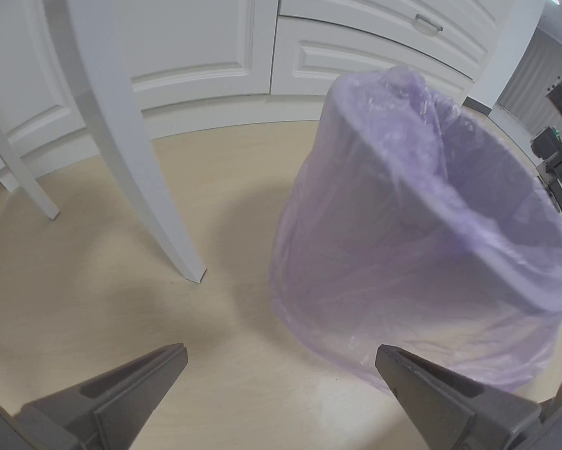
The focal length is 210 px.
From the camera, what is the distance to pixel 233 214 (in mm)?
352

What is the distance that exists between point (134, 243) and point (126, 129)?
26.3 centimetres

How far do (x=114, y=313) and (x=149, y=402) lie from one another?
25.9 cm

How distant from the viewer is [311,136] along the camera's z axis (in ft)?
1.727

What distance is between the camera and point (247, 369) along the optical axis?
0.715 feet

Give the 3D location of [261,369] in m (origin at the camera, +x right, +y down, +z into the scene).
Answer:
(-0.024, 0.176, 0.220)

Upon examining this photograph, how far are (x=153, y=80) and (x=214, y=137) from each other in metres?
0.191

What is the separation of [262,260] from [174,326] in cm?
15.5

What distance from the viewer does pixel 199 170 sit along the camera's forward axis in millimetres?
406

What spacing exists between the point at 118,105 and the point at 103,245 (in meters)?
0.308

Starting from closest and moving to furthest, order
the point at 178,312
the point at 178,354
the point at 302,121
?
the point at 178,354
the point at 178,312
the point at 302,121

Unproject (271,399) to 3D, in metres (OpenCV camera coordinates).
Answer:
(-0.011, 0.208, 0.200)

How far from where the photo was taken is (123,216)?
32.3 centimetres

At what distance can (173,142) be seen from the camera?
1.494 ft

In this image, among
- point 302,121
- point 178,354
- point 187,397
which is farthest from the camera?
point 302,121

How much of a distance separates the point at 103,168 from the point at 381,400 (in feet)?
2.252

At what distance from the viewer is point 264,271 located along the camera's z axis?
0.974 ft

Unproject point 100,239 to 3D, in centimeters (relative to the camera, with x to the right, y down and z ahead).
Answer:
(-31.2, 1.9, 29.1)

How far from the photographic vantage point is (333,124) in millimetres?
105

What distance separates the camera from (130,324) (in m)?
0.224

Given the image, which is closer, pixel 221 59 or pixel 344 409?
pixel 344 409

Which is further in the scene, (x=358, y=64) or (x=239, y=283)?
(x=358, y=64)

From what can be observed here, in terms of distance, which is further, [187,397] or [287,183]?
[287,183]
